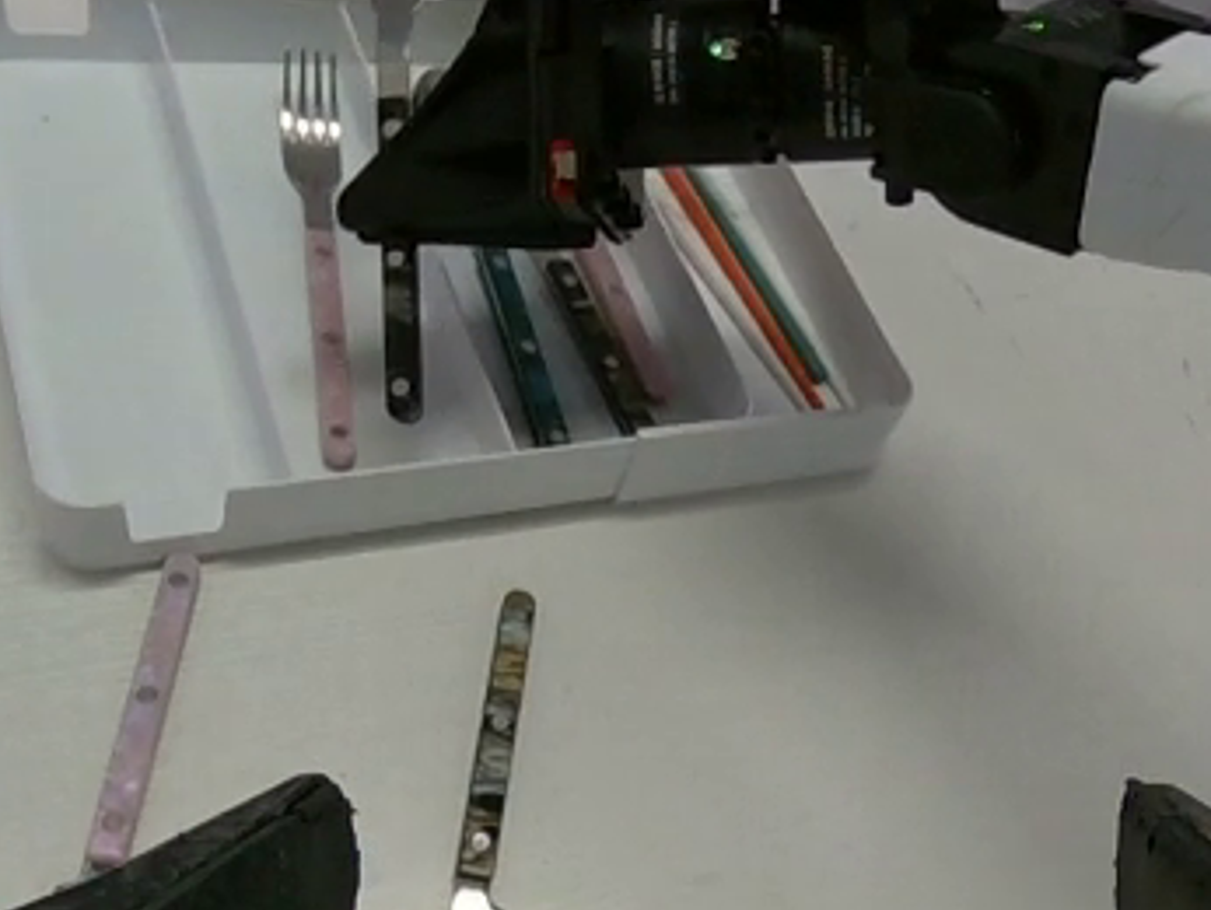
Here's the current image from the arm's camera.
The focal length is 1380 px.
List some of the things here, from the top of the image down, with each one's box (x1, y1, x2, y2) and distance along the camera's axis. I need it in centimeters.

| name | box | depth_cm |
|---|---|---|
| pink handle | [308, 224, 357, 472] | 53.0 |
| knife | [476, 248, 570, 448] | 58.5 |
| knife | [542, 256, 654, 438] | 57.9 |
| pink handle | [80, 556, 200, 878] | 42.7 |

